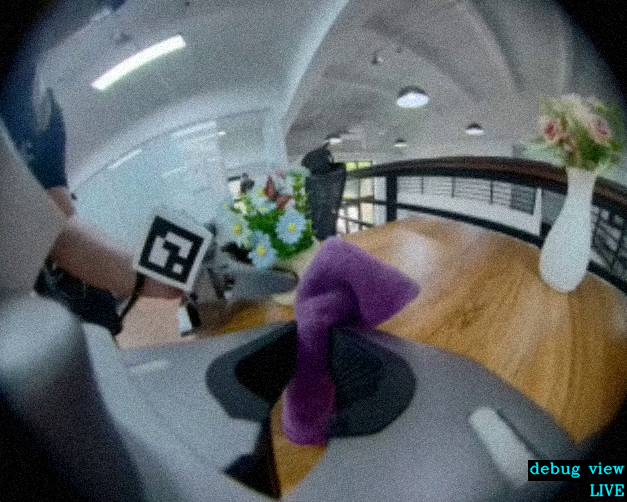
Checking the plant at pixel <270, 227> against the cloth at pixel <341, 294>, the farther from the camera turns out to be the plant.
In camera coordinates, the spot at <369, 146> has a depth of 432.6 centimetres.
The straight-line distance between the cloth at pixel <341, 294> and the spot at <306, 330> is 2.8 centimetres.
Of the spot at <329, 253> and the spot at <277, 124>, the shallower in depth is the spot at <329, 253>.
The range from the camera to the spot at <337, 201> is 80.8 centimetres.
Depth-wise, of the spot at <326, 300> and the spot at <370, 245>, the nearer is the spot at <326, 300>.
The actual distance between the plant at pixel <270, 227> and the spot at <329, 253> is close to 10.2 centimetres.
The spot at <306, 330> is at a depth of 7.6 centimetres.
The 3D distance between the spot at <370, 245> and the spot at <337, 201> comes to 52.3 centimetres.
